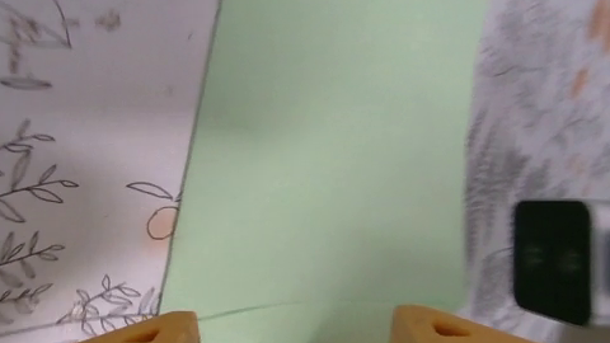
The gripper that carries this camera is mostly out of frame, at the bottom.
The depth at the green sheet at column 322, row 197 is 149mm.
